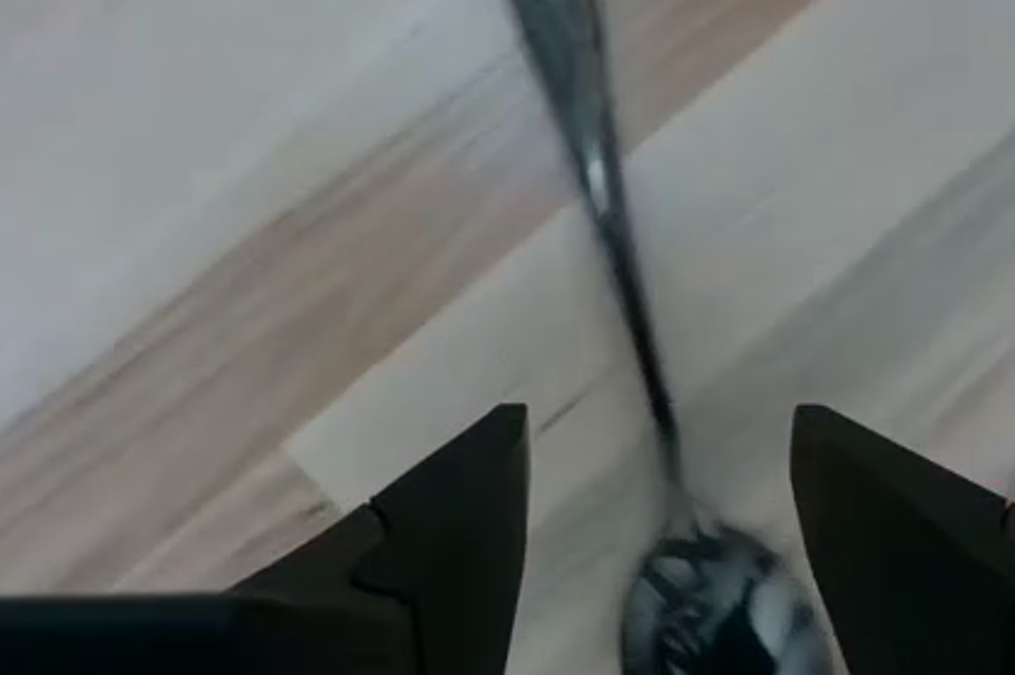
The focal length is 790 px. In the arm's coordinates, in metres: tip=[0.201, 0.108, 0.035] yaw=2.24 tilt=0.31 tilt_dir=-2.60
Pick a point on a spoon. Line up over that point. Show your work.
Spoon: pixel (722, 651)
Spot straight below the gripper: (633, 393)
Error right in the image ≈ 0.016 m
Error up in the image ≈ -0.049 m
Image right, in the arm's axes = (cos(yaw), sin(yaw)) = (cos(2.24), sin(2.24)) = (-0.620, 0.784)
Image up, in the arm's axes = (-sin(yaw), cos(yaw)) = (-0.784, -0.620)
Move = error right * image right + error up * image up = 0.016 * (-0.620, 0.784) + (-0.049) * (-0.784, -0.620) = (0.028, 0.043) m
Target = tip + move = (0.201, 0.108) + (0.028, 0.043) = (0.229, 0.151) m
Distance to move = sqrt(0.028^2 + 0.043^2) = 0.051 m
Lined up before the move (within 0.02 m)? 0.051 >= 0.02, so no
